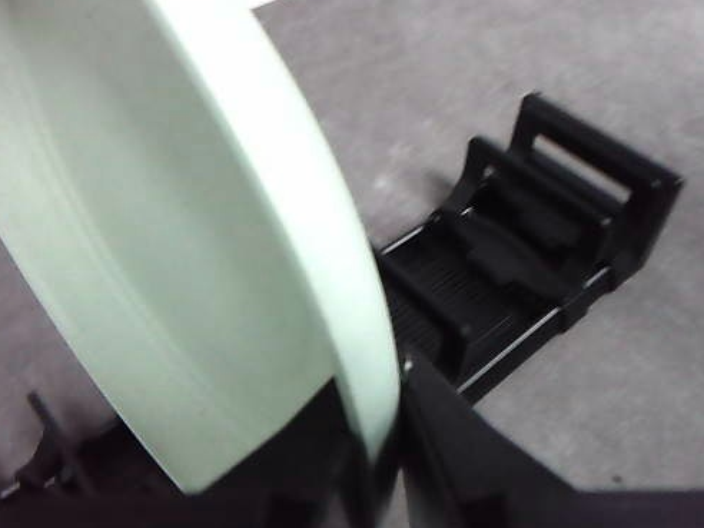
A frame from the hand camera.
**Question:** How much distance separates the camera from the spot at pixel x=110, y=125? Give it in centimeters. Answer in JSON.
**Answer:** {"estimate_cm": 15.4}

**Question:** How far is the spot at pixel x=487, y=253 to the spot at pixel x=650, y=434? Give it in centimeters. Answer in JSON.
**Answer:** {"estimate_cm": 14.2}

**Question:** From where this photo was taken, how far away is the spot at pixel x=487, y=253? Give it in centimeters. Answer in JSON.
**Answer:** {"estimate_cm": 42.2}

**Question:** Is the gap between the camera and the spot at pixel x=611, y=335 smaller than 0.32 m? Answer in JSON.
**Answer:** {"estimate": false}

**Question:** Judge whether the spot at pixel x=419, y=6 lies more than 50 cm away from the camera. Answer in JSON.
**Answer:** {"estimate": true}

